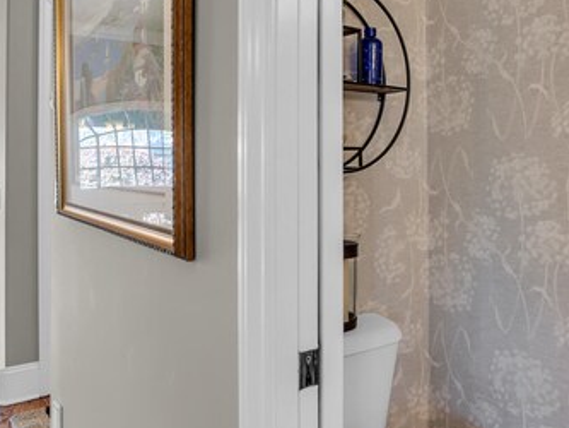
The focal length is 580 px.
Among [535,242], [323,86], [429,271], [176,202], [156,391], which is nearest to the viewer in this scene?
[323,86]

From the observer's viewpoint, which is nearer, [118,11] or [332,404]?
[332,404]

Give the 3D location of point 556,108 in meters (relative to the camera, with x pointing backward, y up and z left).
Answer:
(-1.62, 0.31, -0.81)

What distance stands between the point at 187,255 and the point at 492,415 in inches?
53.2

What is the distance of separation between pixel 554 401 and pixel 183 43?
58.5 inches

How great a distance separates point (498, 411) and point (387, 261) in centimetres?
60

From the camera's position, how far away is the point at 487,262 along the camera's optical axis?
187 cm

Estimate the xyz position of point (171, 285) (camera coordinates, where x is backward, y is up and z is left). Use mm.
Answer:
(-1148, -131, 210)

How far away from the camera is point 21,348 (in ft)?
9.99

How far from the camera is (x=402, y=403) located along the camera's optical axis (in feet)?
6.85

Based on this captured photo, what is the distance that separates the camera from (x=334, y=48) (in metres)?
0.87

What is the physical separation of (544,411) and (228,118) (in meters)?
1.43

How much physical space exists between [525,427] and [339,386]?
1.17 metres

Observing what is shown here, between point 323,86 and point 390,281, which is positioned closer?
point 323,86

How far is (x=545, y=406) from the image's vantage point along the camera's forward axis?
1734 mm

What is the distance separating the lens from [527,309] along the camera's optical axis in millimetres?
1765

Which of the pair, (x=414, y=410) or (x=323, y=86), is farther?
(x=414, y=410)

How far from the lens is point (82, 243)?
5.52ft

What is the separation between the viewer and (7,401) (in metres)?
3.05

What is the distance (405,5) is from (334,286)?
142cm

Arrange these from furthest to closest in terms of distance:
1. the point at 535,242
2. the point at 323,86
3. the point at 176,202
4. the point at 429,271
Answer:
the point at 429,271
the point at 535,242
the point at 176,202
the point at 323,86

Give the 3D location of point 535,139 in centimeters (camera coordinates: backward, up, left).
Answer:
(-169, 23, -77)

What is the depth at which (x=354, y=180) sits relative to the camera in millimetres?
1917
